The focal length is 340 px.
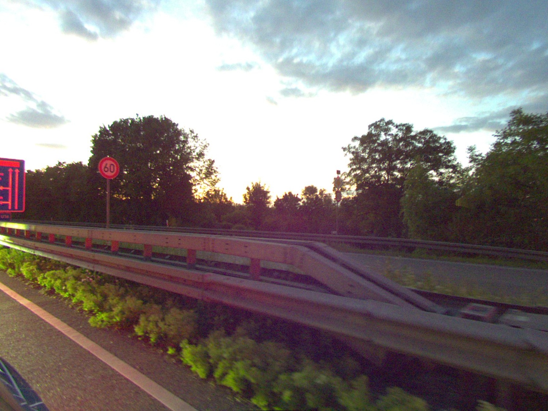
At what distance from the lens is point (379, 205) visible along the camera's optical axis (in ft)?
104

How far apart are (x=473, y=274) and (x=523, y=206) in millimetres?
9484

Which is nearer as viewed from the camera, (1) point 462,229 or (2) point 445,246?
(2) point 445,246

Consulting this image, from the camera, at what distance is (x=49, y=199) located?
187 feet

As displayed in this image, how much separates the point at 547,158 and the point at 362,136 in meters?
23.4

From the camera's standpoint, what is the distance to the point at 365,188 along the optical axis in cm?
3194

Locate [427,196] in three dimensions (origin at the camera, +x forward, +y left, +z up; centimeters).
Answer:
(1821, -824, 50)

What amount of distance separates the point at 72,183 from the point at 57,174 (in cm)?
634

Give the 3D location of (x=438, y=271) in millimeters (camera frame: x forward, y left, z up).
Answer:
(10447, -5087, -1964)

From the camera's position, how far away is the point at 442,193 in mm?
17794

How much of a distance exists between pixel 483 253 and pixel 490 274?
3554 millimetres

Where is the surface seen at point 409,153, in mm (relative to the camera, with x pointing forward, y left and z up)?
(31467, -12587, 4664)

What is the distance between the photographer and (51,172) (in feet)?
182

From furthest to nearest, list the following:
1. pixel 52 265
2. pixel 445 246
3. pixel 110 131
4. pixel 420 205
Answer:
1. pixel 110 131
2. pixel 420 205
3. pixel 445 246
4. pixel 52 265

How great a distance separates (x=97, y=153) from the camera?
37.8 m

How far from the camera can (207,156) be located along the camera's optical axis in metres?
37.2

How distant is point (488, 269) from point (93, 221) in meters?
45.8

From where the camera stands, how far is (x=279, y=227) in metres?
36.7

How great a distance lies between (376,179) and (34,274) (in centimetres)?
2756

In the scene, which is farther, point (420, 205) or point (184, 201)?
point (184, 201)

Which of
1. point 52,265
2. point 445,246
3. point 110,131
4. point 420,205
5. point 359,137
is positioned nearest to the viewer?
point 52,265

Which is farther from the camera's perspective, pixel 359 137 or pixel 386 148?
pixel 359 137

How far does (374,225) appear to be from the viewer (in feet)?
103
